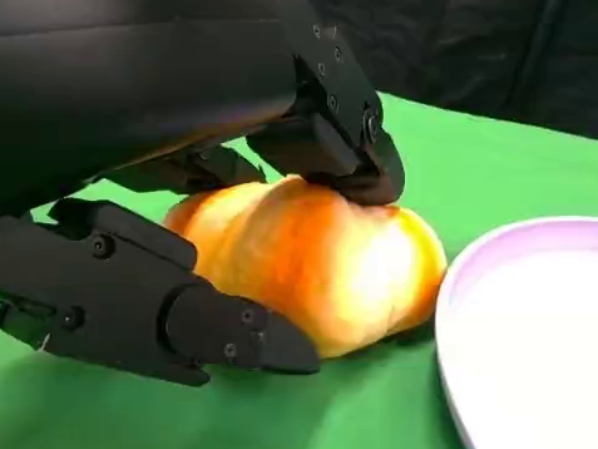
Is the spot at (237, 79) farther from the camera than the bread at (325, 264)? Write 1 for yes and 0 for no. 0
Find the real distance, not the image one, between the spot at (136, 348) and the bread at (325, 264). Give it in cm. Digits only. 5.4
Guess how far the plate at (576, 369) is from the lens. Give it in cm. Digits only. 16.9
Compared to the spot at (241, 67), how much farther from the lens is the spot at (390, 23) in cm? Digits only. 67.4
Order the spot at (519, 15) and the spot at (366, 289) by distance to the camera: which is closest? spot at (366, 289)
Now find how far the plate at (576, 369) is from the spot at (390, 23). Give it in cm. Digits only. 68.5
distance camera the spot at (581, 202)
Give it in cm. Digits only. 29.1
